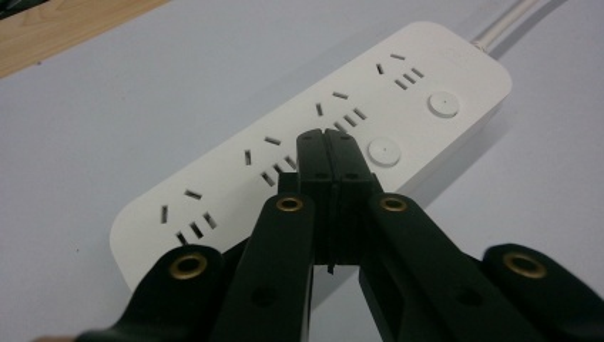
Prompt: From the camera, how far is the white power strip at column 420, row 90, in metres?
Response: 0.157 m from the camera.

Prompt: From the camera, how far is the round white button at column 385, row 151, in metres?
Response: 0.138 m from the camera.

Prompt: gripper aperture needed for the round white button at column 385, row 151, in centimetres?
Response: Just about 1.4 cm.

